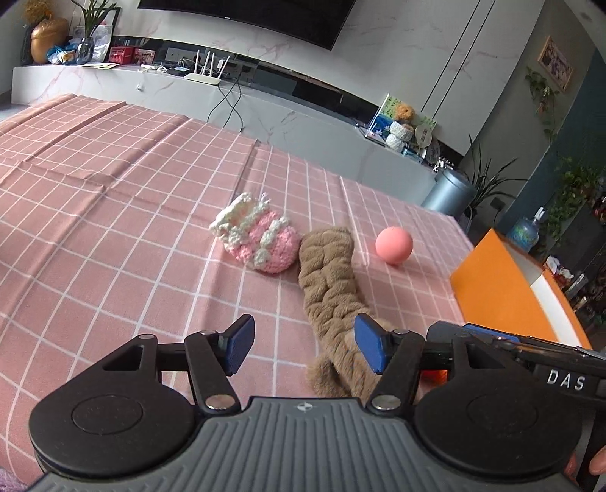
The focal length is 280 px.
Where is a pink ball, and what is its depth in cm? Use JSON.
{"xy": [394, 241], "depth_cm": 36.9}
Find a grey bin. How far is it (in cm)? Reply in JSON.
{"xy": [451, 195], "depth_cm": 139.5}
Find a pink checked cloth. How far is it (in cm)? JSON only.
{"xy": [112, 193], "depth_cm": 28.4}
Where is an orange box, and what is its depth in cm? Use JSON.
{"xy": [503, 291], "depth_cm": 30.8}
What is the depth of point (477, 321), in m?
0.337
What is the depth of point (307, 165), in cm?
54.9
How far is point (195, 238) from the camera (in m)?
0.289
